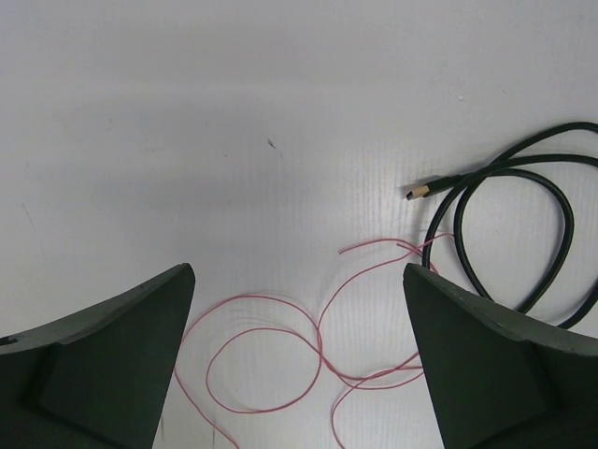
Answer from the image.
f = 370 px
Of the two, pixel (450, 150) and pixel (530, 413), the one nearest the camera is pixel (530, 413).
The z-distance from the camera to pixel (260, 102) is 25.3 centimeters.
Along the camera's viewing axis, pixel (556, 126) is 25.3 centimeters out.
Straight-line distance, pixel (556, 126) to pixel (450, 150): 7.5 centimeters.
